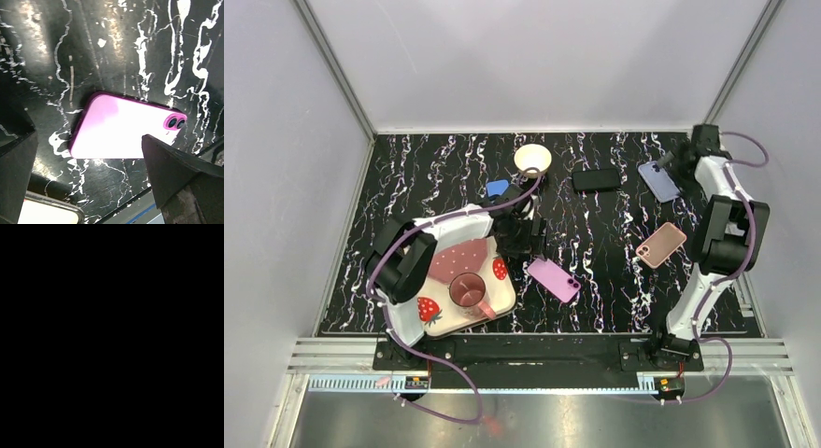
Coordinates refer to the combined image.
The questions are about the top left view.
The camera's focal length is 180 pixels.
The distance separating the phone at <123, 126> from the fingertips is 0.049 m.
